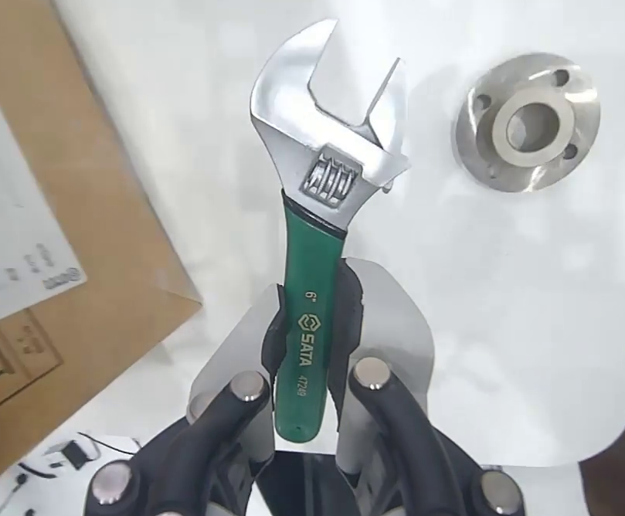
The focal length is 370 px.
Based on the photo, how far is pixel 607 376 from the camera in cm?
18.4

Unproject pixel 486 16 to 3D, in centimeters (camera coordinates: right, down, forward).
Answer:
(7.2, -10.1, 15.5)

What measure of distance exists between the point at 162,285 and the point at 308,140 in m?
0.171

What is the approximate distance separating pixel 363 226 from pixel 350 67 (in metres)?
0.078

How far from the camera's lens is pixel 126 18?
0.211 metres

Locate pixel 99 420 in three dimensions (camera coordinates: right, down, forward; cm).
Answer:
(-22.4, 16.9, 36.8)

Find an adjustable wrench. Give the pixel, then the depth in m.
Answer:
(328,129), 0.105 m

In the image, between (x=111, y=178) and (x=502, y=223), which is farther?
(x=111, y=178)

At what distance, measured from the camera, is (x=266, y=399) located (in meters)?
0.079

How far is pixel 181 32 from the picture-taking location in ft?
0.668

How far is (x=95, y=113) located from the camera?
22.6 cm

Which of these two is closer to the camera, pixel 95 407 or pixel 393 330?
pixel 393 330

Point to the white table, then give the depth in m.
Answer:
[529, 330], 0.191 m

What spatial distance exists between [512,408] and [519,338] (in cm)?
4.9

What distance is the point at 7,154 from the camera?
174mm

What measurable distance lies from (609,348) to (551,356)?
28mm

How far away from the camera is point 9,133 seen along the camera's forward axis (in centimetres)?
17.7

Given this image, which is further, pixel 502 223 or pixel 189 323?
pixel 189 323

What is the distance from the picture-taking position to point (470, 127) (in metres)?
0.165

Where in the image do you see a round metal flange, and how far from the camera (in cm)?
(526, 123), 14.9 cm
